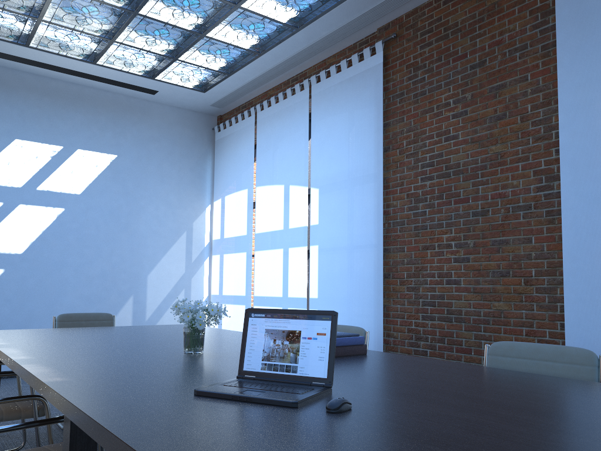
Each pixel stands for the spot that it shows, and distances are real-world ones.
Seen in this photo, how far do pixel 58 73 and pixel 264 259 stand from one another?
146 inches

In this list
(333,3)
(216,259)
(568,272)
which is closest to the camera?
(568,272)

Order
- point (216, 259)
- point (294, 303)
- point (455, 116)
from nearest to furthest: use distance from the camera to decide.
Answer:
1. point (455, 116)
2. point (294, 303)
3. point (216, 259)

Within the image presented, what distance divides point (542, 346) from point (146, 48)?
558 centimetres

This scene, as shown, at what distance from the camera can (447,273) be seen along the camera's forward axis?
15.5ft

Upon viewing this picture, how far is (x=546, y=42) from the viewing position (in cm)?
409

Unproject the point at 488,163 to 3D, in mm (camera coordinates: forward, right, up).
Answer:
(4452, 1605, 708)

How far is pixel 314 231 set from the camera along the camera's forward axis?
20.3 feet

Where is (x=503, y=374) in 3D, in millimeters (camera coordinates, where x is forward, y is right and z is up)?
(2240, 873, -554)

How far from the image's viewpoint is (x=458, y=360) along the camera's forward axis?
4577mm

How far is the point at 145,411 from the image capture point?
1494 millimetres

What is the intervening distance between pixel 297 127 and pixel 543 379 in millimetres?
5036

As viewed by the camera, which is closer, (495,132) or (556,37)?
(556,37)

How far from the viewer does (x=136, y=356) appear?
8.87 ft

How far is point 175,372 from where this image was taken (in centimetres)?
219

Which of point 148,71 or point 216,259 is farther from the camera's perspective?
point 216,259

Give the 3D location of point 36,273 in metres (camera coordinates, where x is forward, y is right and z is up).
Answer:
(6.85, -3.48, -0.36)

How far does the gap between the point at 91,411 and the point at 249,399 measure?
461 mm

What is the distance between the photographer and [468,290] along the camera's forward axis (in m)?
4.53

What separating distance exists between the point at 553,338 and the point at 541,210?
0.98m

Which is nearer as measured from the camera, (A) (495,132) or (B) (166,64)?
(A) (495,132)

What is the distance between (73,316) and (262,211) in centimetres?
307

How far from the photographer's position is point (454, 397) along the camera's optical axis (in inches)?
68.7
